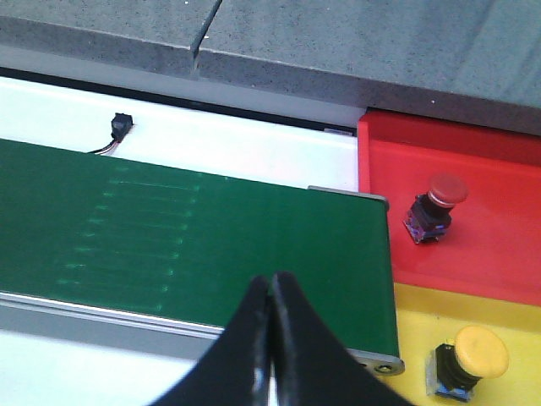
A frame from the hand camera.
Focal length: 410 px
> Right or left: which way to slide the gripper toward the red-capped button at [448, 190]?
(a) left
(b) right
b
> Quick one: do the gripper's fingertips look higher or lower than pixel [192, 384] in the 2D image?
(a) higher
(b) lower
a
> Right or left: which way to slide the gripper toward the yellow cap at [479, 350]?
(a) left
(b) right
b
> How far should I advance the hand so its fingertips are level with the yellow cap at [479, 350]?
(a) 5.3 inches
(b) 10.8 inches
a
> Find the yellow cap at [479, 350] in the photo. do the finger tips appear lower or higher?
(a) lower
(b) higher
b
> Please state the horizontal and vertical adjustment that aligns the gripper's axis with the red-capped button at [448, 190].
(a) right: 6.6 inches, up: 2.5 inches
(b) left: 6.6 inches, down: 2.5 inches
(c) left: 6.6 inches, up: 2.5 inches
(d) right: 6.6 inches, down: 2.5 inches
d
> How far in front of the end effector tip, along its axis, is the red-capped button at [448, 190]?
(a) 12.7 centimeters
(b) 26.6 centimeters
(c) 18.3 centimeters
b
